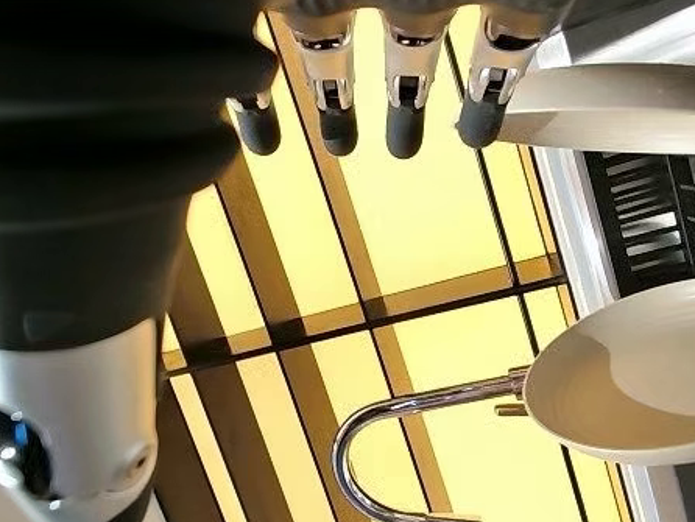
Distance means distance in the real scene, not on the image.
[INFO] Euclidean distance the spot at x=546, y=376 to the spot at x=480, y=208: 26.3 inches
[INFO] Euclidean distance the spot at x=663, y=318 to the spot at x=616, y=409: 4.2 inches
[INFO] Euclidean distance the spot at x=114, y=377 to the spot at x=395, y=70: 4.6 inches
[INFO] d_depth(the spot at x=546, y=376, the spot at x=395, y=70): 9.9 inches
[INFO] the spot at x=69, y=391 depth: 2.4 inches
